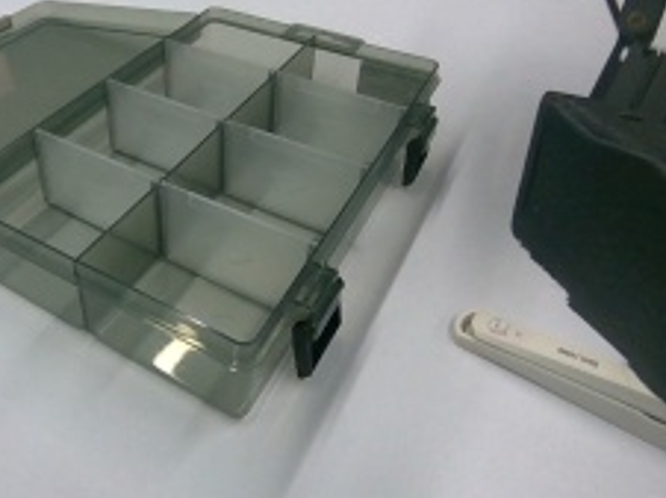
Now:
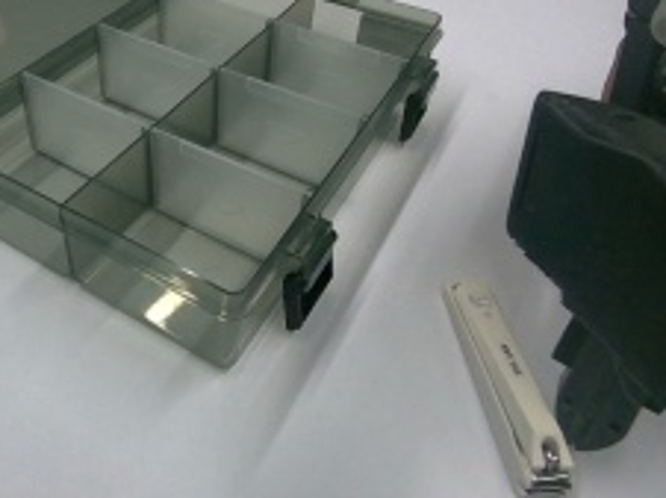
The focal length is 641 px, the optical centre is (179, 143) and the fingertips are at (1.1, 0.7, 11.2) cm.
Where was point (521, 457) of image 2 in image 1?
out of view
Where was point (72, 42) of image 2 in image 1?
[81, 98]
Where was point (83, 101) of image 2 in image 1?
[93, 156]
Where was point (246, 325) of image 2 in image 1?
[257, 374]
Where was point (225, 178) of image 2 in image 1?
[232, 228]
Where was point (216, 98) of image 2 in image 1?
[222, 150]
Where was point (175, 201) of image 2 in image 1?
[185, 252]
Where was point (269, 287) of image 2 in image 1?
[279, 336]
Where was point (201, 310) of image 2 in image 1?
[212, 361]
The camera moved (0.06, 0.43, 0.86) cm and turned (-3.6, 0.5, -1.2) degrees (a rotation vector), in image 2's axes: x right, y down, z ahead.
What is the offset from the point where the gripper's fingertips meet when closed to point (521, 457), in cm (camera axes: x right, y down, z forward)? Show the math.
Same point in image 1: out of view, so can't triangulate
Depth ~ 17.7 cm
Right of the camera = (x - centre x) * depth / focal length = (521 - 179) * 17.7 / 641 = 9.4 cm
Down from the camera = (y - centre y) * depth / focal length = (457 - 143) * 17.7 / 641 = 8.7 cm
Offset = (right, down, depth) - fingertips = (9.4, 8.7, 17.7) - (1.1, 0.7, 11.2) = (8.3, 8.0, 6.5) cm
Between the fingers? no
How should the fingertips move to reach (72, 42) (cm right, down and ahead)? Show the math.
Same point in image 1: (81, 98)
Lens distortion: small
With the camera's turn undone = (81, 98) rotated by (3.6, -0.5, 1.2) degrees = (76, 55)
Parallax in y = 55 - 42 = 13 px
Pixels from centre = 55 - 143 = -88 px
Depth = (focal length * move down - pixels from centre * move ahead) / parallax = (641 * 0.43 - (-88) * 0.86) / 13 = (275.63 - (-75.68)) / 13 = 351.31 / 13 = 27.0 cm
Right of the camera = (x - centre x) * depth / focal length = (72 - 179) * 27.0 / 641 = -4.5 cm
Down from the camera = (y - centre y) * depth / focal length = (42 - 143) * 27.0 / 641 = -4.3 cm
Offset = (right, down, depth) - fingertips = (-4.5, -4.3, 27.0) - (1.1, 0.7, 11.2) = (-5.6, -5.0, 15.8) cm
Between the fingers? no
